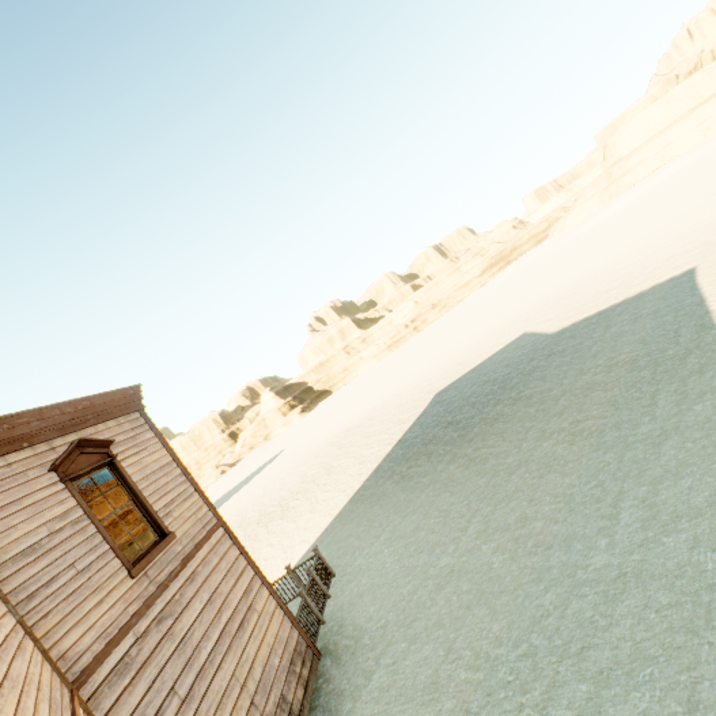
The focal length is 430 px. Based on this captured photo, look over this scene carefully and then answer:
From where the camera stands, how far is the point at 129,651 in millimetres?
6102

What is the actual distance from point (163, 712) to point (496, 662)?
466cm

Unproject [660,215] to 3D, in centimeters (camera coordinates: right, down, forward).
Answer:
(2327, -1091, 3204)

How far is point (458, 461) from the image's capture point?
47.5 feet

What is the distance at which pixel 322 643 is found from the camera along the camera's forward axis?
33.0 ft

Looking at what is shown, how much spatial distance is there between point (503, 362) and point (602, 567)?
16.9 meters

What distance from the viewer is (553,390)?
14534mm

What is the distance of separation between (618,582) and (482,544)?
11.0 ft

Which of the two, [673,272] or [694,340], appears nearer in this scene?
[694,340]

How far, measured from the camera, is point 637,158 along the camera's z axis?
2634 inches

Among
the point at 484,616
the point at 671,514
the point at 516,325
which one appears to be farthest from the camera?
the point at 516,325

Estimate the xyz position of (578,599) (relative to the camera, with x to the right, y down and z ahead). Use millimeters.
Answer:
(3320, 3627, 6451)

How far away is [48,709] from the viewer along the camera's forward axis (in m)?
3.61

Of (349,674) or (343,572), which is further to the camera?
(343,572)

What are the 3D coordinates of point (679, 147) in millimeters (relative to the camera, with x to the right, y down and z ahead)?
(48888, -31848, 63028)

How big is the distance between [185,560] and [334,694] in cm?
375

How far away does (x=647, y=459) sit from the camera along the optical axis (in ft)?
26.9

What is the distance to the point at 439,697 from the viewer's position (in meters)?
6.58

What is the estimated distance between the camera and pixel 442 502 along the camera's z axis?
1250 centimetres

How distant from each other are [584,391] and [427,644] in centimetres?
856

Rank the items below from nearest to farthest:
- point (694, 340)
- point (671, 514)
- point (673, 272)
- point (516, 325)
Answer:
point (671, 514), point (694, 340), point (673, 272), point (516, 325)

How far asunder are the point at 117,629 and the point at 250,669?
272 cm

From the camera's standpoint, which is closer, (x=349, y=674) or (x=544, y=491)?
(x=349, y=674)
